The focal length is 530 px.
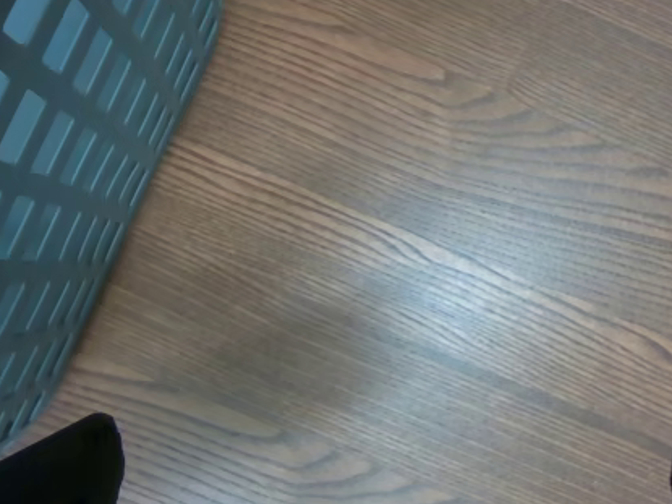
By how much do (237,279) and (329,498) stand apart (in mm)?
164

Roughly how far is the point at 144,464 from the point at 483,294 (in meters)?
0.26

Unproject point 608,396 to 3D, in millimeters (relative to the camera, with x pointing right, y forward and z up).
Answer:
(198, 363, -105)

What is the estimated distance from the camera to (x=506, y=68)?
379 mm

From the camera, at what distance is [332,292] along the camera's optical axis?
1.219 feet

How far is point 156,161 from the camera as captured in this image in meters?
0.36

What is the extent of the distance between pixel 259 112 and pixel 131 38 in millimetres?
138

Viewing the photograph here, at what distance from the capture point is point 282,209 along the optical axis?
0.38 meters

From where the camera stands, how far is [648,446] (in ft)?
1.18

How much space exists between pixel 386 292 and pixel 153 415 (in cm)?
18.0

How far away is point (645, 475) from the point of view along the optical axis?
35.8cm

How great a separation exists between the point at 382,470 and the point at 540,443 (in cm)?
11.4

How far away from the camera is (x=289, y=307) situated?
372 millimetres

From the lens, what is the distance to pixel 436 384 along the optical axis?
366 millimetres

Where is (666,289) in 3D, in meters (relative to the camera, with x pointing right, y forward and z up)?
(0.246, 0.366, -0.028)

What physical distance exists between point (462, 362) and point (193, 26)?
0.28 m

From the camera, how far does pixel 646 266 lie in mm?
368

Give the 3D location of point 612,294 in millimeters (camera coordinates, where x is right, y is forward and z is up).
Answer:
(204, 367, -31)
